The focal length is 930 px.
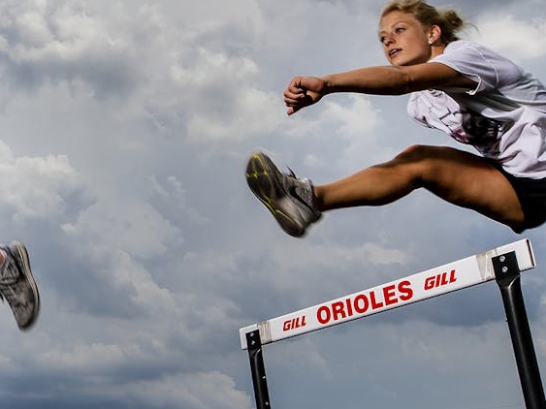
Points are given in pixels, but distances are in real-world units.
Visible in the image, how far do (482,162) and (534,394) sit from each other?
3.16ft

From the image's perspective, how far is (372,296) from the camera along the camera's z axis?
3.56m

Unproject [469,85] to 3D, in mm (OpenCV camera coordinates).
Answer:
(718, -436, 3469)

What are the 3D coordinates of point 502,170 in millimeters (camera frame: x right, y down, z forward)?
(858, -129, 3555)

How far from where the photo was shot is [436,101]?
12.3 ft

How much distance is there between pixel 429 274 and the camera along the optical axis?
335 cm

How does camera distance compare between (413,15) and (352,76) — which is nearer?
(352,76)

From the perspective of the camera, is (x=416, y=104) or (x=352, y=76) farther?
(x=416, y=104)

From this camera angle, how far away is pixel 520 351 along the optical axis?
3.09m

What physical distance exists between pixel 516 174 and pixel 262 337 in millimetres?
1424

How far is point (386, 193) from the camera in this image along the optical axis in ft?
11.7

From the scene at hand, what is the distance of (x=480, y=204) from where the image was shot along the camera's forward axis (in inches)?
141

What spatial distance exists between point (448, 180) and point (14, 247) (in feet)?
7.37

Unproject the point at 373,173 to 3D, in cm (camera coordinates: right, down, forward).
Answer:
(38, -12, 360)

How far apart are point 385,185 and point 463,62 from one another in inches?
21.0

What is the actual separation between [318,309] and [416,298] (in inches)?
23.9

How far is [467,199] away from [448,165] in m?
0.15

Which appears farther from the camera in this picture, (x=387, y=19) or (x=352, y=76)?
(x=387, y=19)

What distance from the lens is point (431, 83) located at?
10.9ft

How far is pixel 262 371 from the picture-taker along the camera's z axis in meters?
4.37

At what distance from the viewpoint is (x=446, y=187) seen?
3629mm
